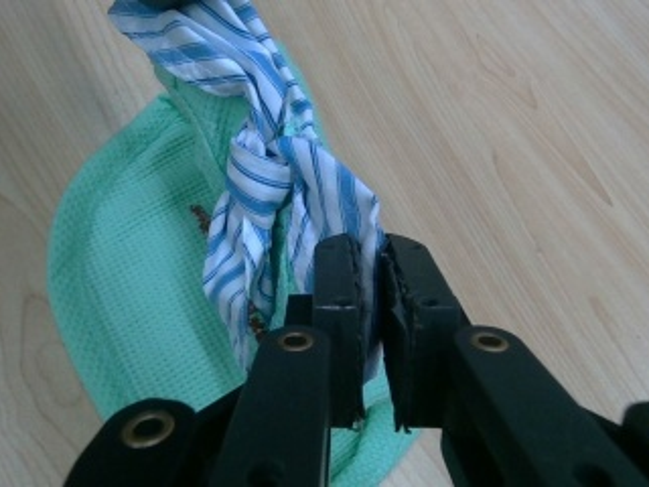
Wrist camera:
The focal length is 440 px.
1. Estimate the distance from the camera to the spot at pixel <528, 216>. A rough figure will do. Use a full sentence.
From the lens, the spot at pixel <528, 216> is about 229 mm away.
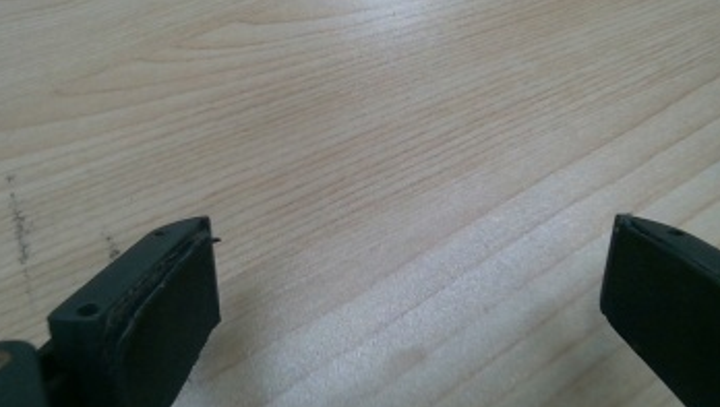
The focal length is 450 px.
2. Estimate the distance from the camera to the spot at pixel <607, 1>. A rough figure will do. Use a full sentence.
From the lens, the spot at pixel <607, 1> is about 160 mm away.
